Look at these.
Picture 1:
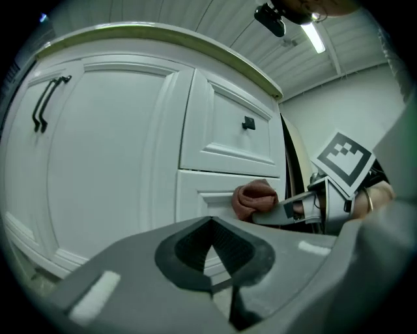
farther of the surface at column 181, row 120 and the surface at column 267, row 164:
the surface at column 267, row 164
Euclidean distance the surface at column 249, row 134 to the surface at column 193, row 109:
14.3 cm
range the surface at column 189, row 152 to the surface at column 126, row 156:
9.4 cm
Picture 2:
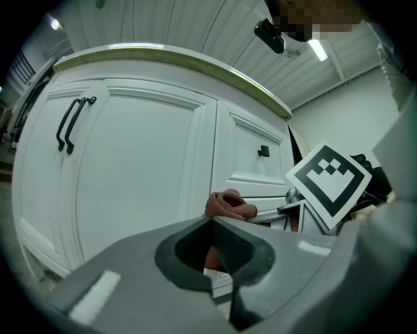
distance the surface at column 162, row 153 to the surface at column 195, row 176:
7.1 cm
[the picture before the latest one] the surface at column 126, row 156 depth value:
11.4 cm
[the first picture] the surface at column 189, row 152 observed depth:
15.2 cm
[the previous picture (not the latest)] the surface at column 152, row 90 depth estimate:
13.0 cm
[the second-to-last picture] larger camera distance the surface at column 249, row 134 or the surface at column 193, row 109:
the surface at column 249, row 134
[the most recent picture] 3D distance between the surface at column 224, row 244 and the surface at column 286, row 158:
35.8 cm
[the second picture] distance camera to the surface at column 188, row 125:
18.2 cm
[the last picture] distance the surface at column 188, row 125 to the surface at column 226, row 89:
18.4 cm
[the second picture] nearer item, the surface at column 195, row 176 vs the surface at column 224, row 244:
the surface at column 224, row 244
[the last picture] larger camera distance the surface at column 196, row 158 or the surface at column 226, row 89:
the surface at column 226, row 89
